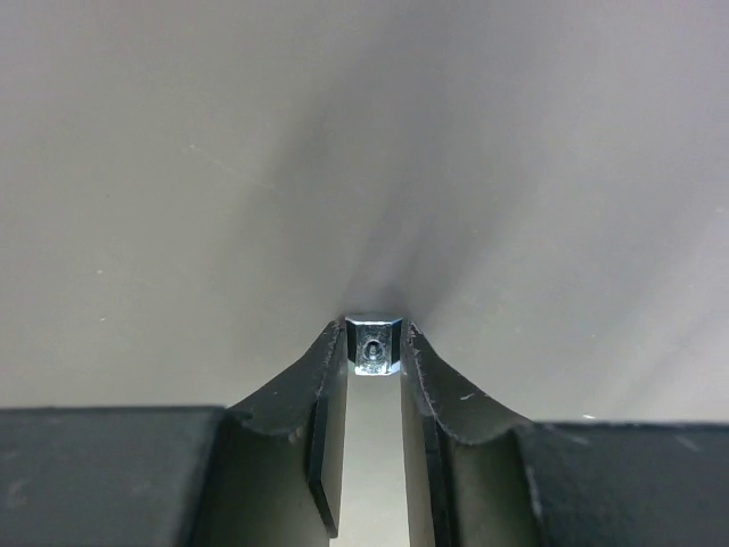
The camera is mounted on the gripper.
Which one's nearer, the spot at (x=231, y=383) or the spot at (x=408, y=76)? spot at (x=408, y=76)
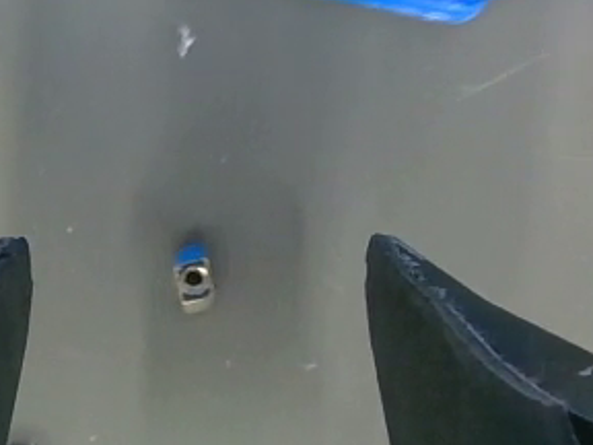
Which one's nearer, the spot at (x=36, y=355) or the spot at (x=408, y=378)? spot at (x=408, y=378)
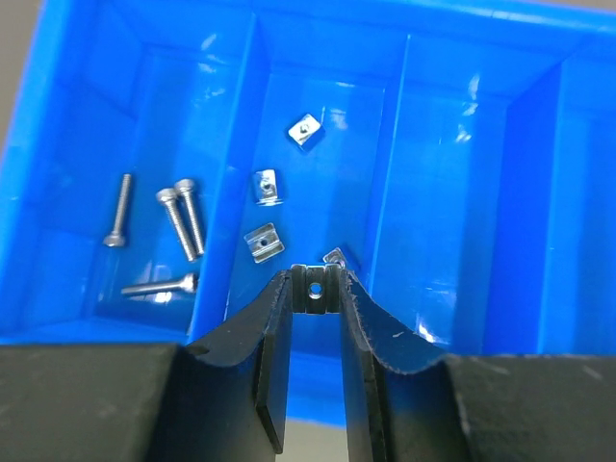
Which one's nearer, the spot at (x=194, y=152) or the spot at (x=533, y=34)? spot at (x=533, y=34)
